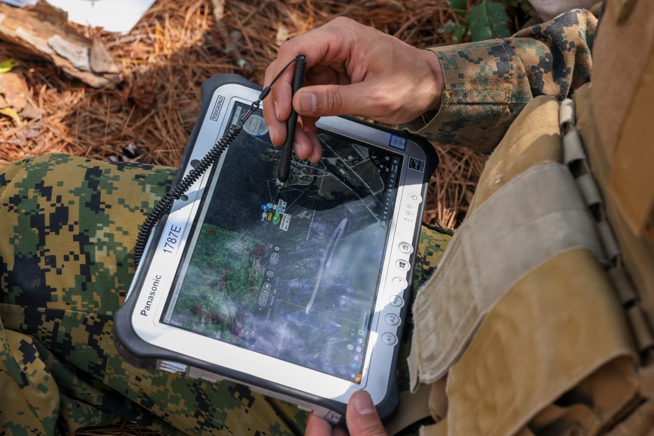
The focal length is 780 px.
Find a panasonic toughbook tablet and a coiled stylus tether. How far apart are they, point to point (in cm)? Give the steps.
Panasonic toughbook tablet: pixel (284, 260), depth ≈ 58.3 cm
Coiled stylus tether: pixel (199, 170), depth ≈ 59.0 cm
Offset in the image plane ≈ 9.4 cm
Depth offset = 59.0 - 58.3 = 0.7 cm
Distance = √(offset in the image plane² + depth offset²) = √(9.4² + 0.7²) = 9.4 cm
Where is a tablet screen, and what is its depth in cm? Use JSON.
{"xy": [291, 252], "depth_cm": 58.7}
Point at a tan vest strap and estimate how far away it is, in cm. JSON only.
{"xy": [496, 261], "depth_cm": 46.0}
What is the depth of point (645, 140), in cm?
40.4
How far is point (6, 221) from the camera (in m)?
0.623
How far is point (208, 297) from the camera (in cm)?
56.0
